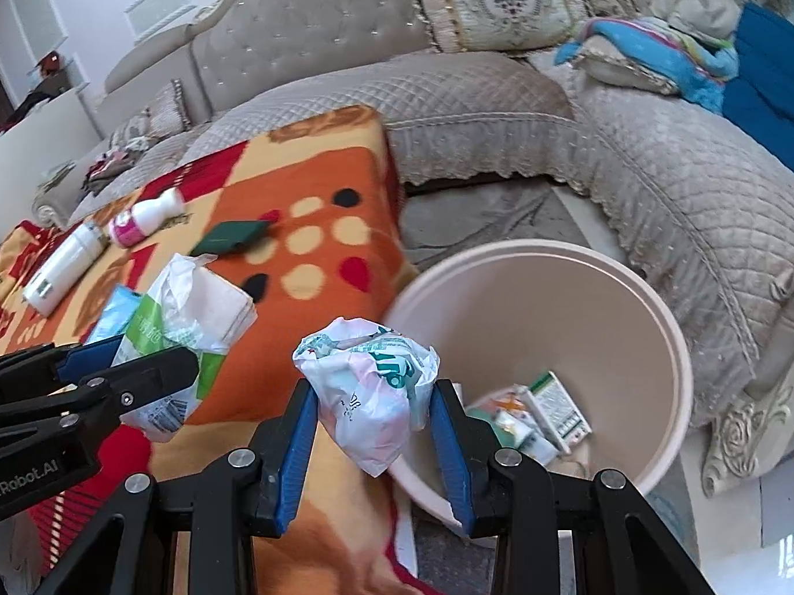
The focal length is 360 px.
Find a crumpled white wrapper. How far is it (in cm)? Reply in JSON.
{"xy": [371, 381], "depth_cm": 10.4}
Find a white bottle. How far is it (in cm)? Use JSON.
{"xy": [64, 265], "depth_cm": 39.1}
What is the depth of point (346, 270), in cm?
25.4
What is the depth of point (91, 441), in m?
0.075
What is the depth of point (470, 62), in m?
0.923
